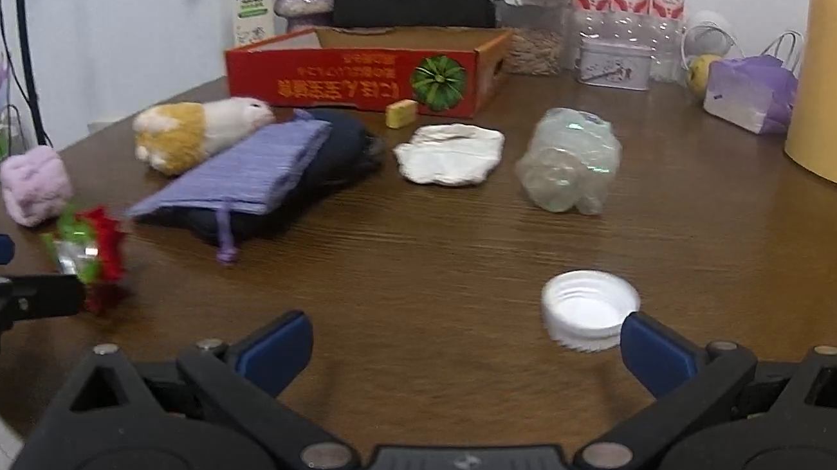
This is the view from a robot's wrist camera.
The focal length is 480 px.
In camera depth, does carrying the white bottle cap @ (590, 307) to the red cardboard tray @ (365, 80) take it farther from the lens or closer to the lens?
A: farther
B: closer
A
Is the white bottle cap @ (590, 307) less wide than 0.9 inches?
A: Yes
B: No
B
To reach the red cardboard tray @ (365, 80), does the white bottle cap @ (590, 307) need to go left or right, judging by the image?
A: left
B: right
A
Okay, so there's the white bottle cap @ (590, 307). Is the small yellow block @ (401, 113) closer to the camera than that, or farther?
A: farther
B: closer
A
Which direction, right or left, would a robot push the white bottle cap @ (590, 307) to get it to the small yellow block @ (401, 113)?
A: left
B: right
A
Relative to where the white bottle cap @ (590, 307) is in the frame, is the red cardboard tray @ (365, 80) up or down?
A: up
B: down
A
